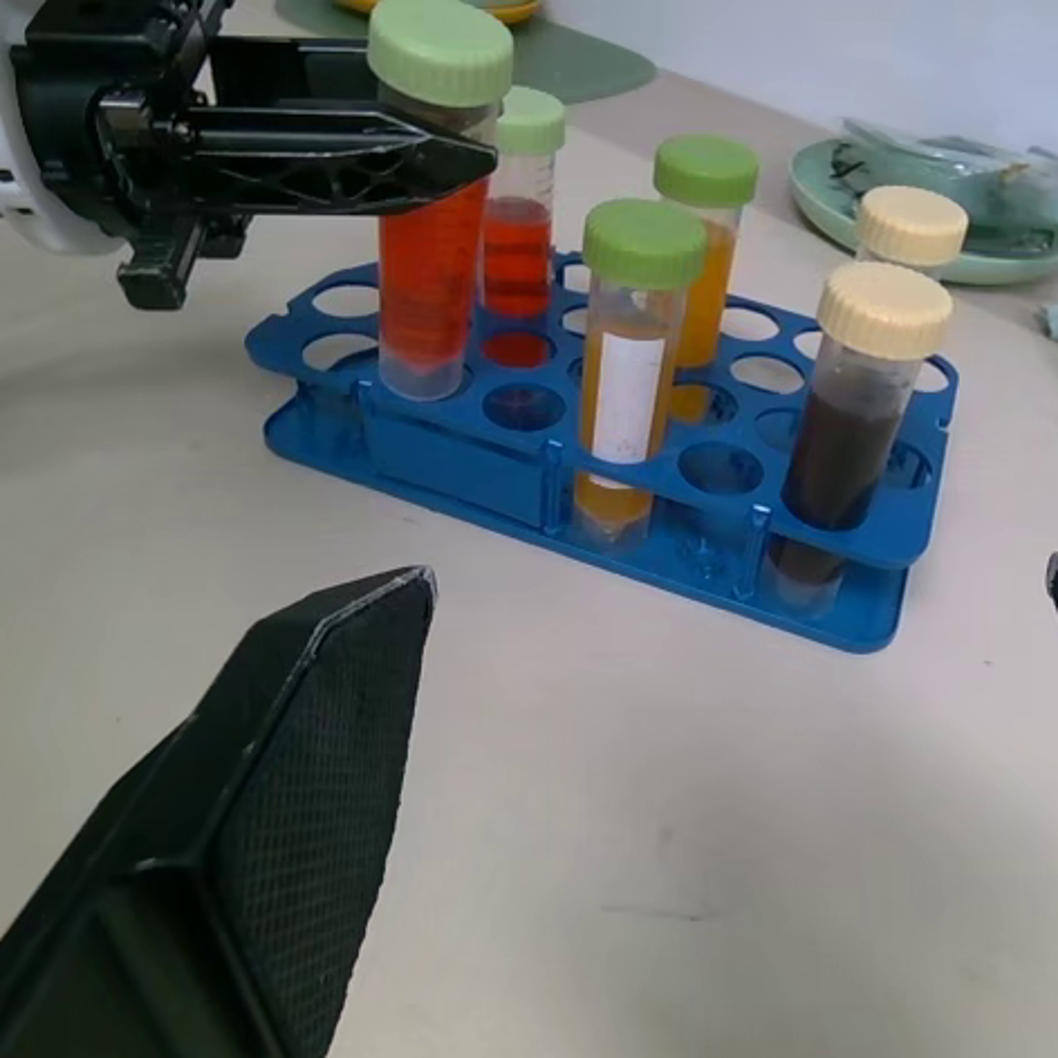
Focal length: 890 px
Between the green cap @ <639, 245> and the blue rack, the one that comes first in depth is the green cap.
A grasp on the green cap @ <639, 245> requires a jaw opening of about 1.2 in.
